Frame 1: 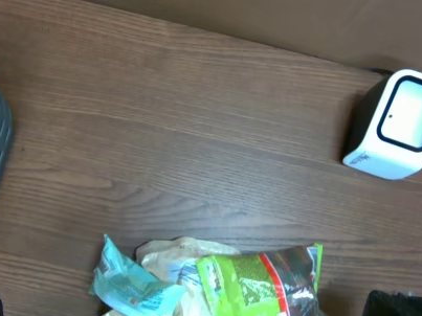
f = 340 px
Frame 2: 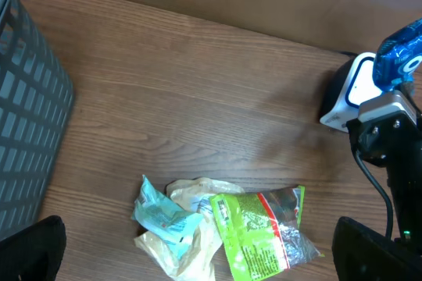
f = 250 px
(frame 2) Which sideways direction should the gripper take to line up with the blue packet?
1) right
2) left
1
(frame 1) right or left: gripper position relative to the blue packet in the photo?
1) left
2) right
2
